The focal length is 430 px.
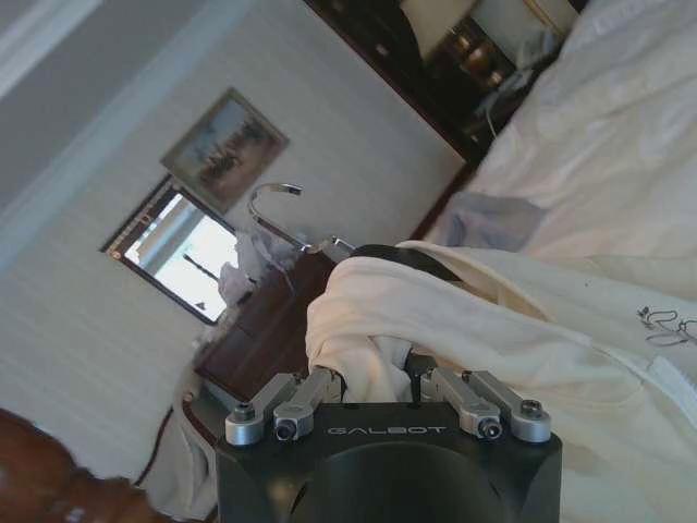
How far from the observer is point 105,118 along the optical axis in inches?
118.34

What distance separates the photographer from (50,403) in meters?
2.946

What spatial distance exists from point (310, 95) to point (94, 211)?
1.856m

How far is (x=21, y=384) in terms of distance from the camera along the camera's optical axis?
2896 mm

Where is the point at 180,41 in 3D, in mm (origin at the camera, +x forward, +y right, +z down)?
(3168, -1265, -1671)

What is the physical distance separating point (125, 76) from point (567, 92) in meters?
2.820

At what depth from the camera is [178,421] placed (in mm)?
2560

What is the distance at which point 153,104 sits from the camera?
3136 millimetres

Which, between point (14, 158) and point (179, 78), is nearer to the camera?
point (14, 158)

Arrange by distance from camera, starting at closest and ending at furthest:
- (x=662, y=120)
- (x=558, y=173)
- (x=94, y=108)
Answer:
(x=662, y=120) < (x=558, y=173) < (x=94, y=108)

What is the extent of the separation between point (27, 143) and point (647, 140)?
9.929 feet

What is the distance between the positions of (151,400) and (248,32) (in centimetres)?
289.4

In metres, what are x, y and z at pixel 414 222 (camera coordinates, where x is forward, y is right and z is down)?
(3.727, 0.552, -0.381)

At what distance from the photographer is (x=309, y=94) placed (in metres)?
3.472

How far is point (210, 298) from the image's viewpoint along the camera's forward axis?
3.212m

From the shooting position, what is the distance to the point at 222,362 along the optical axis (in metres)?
2.835

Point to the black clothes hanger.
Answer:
[405,257]

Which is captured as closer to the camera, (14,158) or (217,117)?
(14,158)

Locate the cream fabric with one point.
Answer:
(523,339)
